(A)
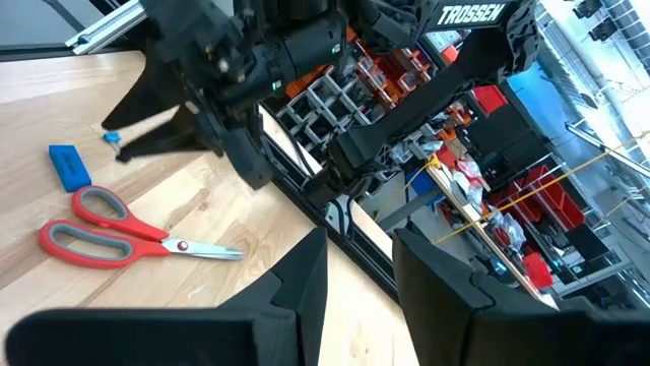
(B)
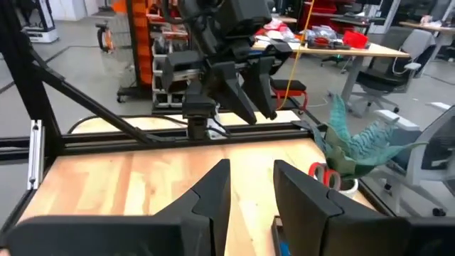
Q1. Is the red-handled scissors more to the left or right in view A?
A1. left

